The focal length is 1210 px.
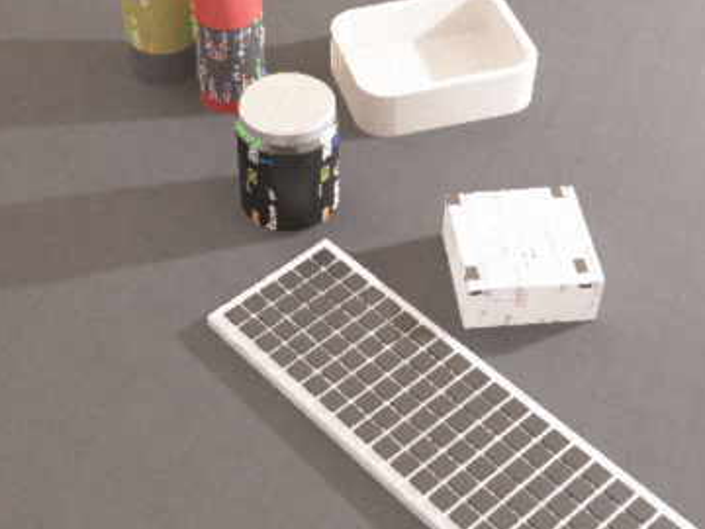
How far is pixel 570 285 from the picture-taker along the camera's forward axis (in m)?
0.962

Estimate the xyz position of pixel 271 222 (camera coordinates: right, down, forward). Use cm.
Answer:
(-7.1, -3.6, 104.5)

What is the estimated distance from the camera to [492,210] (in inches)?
39.91

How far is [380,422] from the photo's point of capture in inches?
35.52

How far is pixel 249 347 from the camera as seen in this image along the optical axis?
95.1cm

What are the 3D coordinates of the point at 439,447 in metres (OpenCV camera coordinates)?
(0.063, 0.133, 0.892)

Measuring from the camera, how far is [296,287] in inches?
39.21

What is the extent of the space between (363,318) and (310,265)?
0.071m

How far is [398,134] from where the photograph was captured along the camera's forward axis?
114.6cm

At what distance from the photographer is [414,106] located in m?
1.127

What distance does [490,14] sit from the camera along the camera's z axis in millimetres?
1227

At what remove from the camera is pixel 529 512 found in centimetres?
85.7

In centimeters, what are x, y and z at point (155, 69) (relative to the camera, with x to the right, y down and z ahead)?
(-19.4, -19.3, 117.9)
